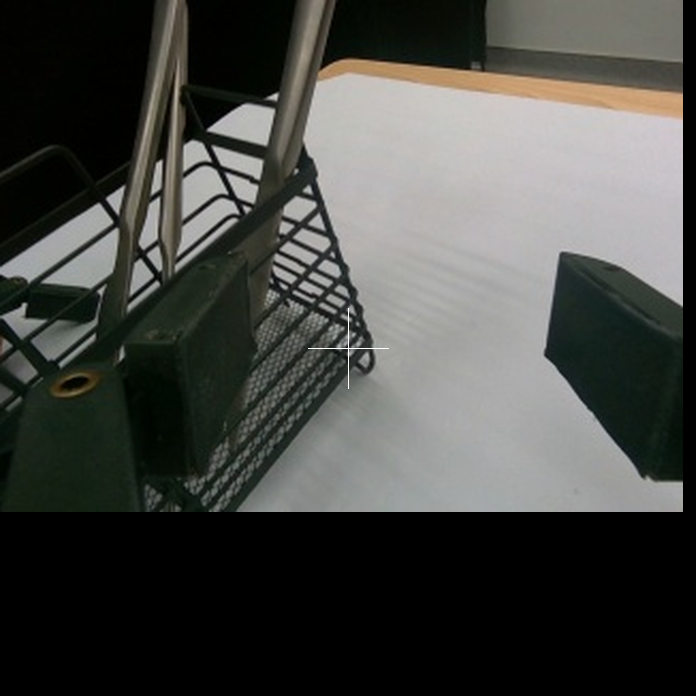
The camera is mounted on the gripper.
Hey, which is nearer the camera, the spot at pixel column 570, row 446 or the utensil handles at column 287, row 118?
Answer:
utensil handles at column 287, row 118
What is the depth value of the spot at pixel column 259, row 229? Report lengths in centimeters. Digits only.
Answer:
14.9
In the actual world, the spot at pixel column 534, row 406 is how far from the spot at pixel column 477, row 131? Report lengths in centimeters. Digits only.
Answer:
24.7
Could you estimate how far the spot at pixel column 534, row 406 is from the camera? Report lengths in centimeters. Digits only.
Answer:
21.0
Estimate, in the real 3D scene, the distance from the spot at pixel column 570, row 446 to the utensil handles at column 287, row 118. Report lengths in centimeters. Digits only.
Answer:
17.7
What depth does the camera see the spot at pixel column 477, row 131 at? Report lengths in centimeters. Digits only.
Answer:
38.4
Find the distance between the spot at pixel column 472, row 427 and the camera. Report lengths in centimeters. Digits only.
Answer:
21.1
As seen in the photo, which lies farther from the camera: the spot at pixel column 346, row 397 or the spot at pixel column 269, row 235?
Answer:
spot at pixel column 346, row 397
